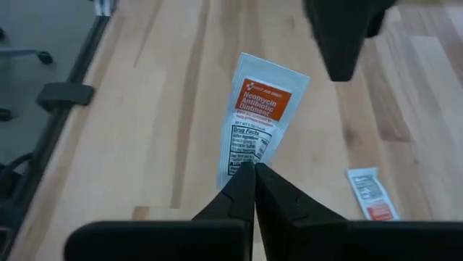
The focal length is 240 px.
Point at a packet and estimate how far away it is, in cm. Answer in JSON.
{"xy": [257, 119], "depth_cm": 10.9}
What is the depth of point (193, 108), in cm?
28.7
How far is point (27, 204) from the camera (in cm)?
23.0
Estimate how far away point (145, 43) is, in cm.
33.5
